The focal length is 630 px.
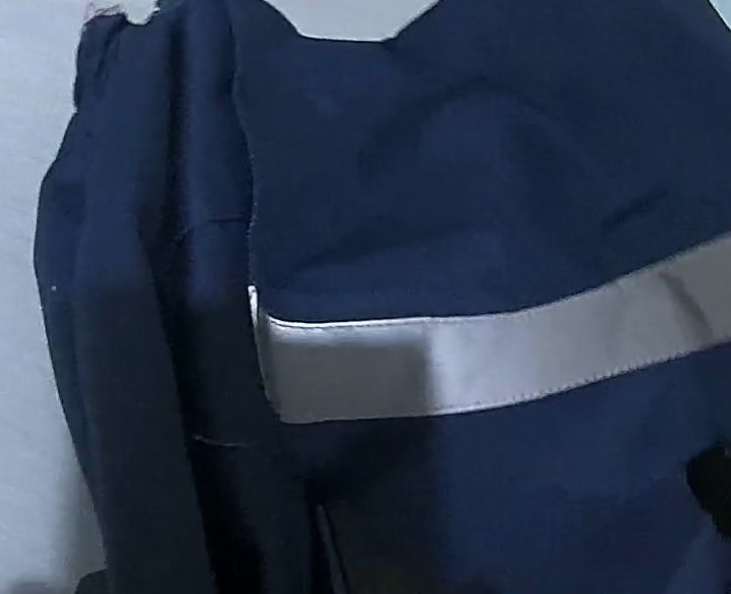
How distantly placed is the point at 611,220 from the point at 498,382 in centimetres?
6.7

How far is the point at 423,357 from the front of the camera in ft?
0.433

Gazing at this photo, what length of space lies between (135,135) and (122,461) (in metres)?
0.072

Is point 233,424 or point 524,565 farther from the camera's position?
point 524,565

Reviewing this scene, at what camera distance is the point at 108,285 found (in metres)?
0.105

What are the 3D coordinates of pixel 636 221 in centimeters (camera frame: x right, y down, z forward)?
(7.9, -2.3, 17.0)

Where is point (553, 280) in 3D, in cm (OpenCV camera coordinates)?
(4.6, -0.5, 15.0)

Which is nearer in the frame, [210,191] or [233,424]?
[233,424]

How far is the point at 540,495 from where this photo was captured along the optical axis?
135 millimetres

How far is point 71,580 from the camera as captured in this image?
123mm

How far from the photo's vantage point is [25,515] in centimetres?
12.5

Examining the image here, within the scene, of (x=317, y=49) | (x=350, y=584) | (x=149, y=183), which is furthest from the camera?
(x=317, y=49)

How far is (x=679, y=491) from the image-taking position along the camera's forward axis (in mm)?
144

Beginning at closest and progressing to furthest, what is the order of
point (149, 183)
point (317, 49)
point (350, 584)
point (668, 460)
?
point (350, 584), point (149, 183), point (668, 460), point (317, 49)

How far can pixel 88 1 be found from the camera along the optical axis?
23.7 cm

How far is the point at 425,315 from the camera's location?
0.448 ft

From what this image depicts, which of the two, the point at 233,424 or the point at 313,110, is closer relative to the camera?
the point at 233,424

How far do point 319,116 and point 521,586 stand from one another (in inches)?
4.86

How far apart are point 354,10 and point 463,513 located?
0.280 meters

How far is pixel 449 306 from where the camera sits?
13.9 centimetres

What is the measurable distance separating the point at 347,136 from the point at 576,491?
10.2cm

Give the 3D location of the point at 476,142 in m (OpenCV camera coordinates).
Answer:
(0.031, -0.042, 0.165)

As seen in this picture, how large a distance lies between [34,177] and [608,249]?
0.172 m
